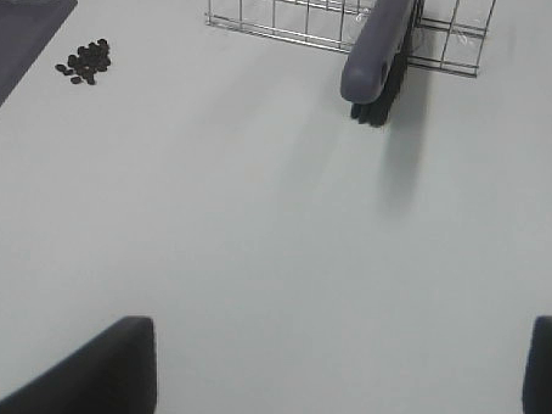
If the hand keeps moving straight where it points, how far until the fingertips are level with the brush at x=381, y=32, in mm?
359
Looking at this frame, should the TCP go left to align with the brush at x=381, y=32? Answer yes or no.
no
